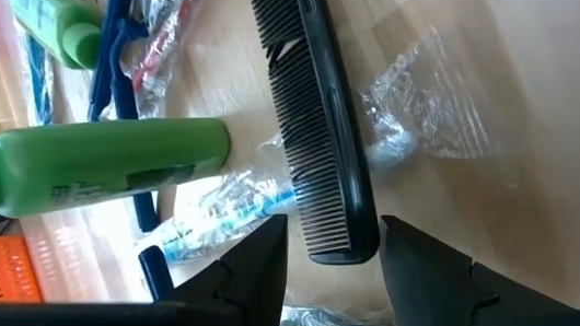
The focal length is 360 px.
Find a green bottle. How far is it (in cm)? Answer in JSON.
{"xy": [49, 167], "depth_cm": 10.2}
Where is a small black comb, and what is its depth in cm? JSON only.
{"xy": [316, 116], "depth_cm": 10.9}
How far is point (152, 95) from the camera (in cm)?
17.7
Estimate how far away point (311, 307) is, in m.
0.140
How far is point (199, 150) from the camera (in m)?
0.142
